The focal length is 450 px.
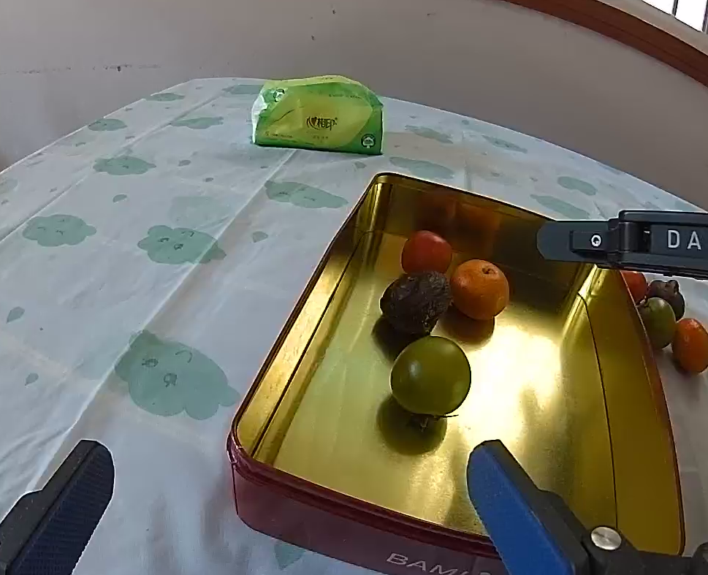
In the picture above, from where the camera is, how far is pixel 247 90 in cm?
63.1

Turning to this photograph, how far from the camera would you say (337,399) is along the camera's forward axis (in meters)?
0.21

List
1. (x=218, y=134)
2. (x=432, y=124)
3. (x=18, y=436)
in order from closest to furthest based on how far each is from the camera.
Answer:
(x=18, y=436) < (x=218, y=134) < (x=432, y=124)

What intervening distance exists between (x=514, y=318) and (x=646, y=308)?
108 mm

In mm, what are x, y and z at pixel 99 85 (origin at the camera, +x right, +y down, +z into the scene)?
(-659, -561, 981)

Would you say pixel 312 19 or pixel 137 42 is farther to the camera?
pixel 137 42

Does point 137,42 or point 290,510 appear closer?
point 290,510

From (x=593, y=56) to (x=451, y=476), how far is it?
0.89 metres

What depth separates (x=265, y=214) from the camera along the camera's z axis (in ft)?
1.09

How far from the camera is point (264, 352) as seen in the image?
0.22 meters

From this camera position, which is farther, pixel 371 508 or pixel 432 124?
pixel 432 124

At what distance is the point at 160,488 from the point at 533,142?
67.1 cm

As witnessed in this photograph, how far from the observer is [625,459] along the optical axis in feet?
0.61

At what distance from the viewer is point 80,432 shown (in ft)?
0.54

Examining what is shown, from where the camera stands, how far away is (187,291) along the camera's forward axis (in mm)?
251

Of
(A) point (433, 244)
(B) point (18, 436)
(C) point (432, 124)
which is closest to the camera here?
(B) point (18, 436)

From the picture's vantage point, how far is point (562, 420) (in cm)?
21.8

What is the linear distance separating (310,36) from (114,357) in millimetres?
848

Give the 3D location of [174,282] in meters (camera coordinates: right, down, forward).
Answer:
(-0.108, -0.004, 0.256)

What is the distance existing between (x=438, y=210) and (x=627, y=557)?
0.27 metres

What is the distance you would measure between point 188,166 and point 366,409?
299 millimetres

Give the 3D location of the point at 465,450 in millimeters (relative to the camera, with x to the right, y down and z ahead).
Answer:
(54, 74, 195)

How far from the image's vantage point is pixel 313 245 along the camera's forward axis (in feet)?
1.01
